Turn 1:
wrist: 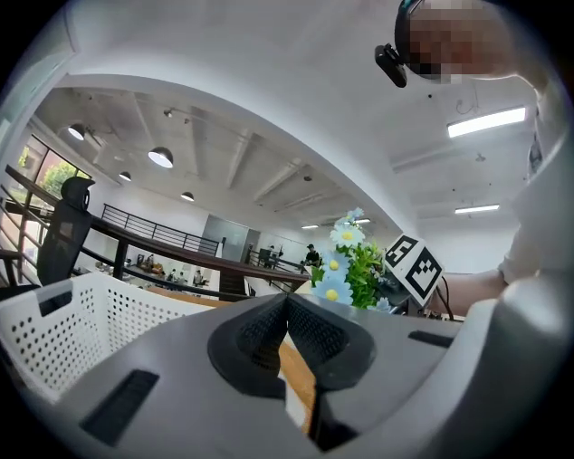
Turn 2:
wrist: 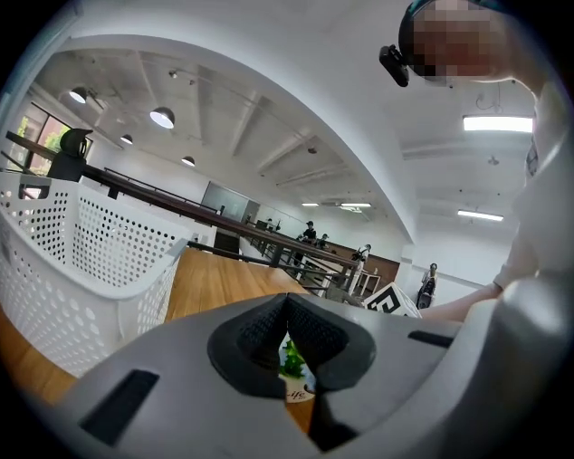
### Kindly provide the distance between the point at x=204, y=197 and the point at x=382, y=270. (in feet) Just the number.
25.6

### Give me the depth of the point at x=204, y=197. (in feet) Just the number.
17.8

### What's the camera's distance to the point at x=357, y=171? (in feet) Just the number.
5.4

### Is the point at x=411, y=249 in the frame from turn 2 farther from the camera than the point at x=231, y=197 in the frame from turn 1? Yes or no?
no

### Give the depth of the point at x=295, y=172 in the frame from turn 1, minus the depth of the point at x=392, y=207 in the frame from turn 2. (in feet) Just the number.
5.6

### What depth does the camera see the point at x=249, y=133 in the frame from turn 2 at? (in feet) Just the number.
12.4

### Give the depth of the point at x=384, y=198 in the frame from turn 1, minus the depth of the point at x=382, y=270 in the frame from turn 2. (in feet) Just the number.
-7.5

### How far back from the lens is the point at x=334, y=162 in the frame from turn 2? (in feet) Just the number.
12.0

